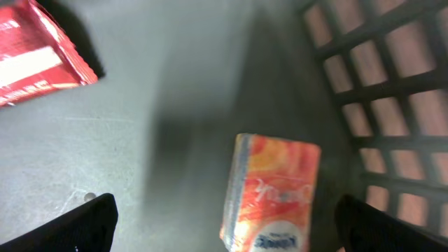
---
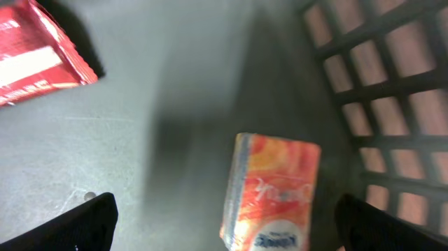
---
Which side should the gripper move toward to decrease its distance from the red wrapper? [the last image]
left

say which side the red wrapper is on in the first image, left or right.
left

